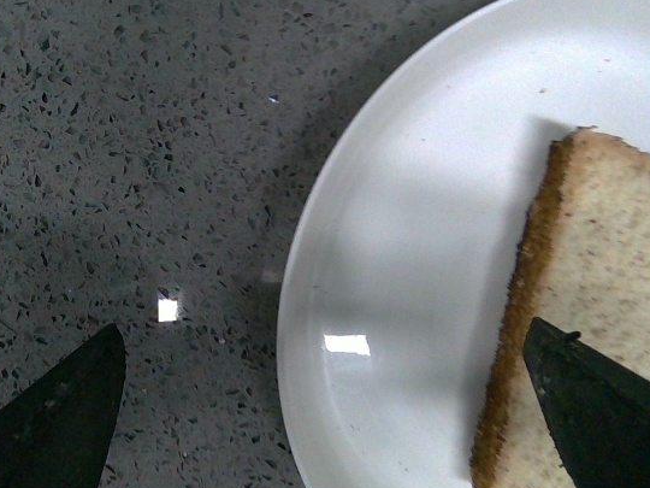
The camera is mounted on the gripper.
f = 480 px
Starting from the middle of the photo, should the arm slide left or right to touch the bread @ 585,276?
Right.

To line up the gripper with the bread @ 585,276, which way, right or left, should the gripper be moved in the camera's view?
Right.

